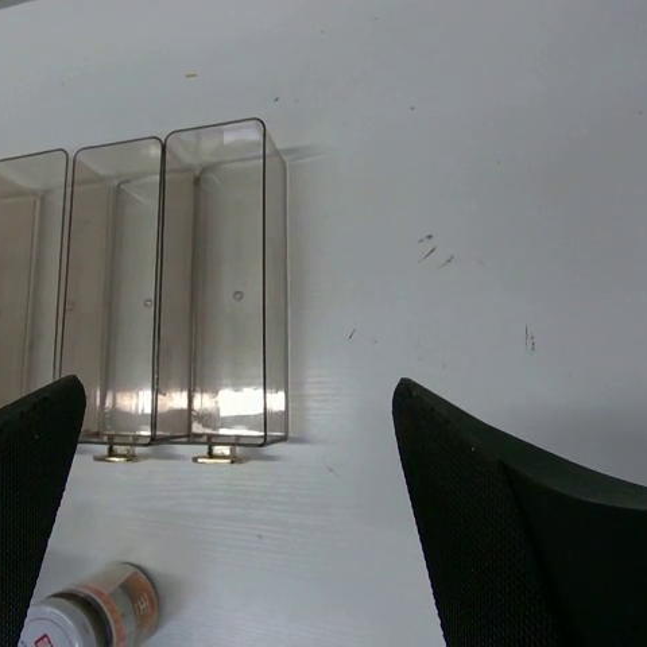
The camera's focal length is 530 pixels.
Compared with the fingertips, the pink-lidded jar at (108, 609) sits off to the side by 3.6 in left.
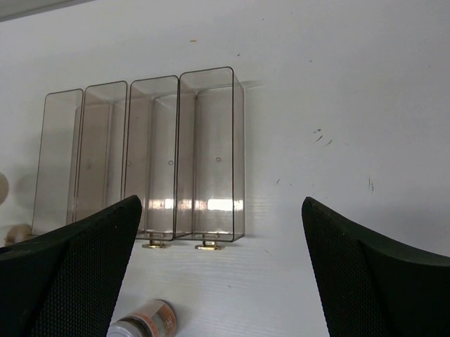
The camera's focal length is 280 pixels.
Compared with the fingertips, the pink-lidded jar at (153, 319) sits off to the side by 3.7 in left.
